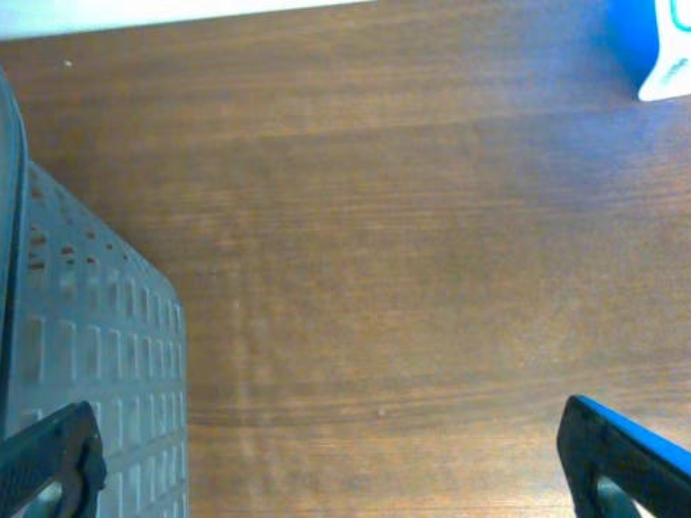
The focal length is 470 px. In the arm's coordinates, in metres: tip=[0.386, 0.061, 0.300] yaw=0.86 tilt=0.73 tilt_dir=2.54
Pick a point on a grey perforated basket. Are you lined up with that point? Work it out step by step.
Grey perforated basket: at (45, 300)
Where the gripper would land if lowered straight down: (367, 396)
Error right in the image ≈ -0.125 m
Error up in the image ≈ 0.040 m
Image right, in the arm's axes = (cos(yaw), sin(yaw)) = (cos(0.86), sin(0.86)) = (0.652, 0.758)
Image up, in the arm's axes = (-sin(yaw), cos(yaw)) = (-0.758, 0.652)
Move = error right × image right + error up × image up = -0.125 × (0.652, 0.758) + 0.040 × (-0.758, 0.652) = (-0.112, -0.069) m
Goal = tip + move = (0.386, 0.061) + (-0.112, -0.069) = (0.274, -0.008) m
Distance to move = √((-0.112)² + (-0.069)²) = 0.132 m
Lined up (within 0.02 m)? 0.132 ≥ 0.02, so no
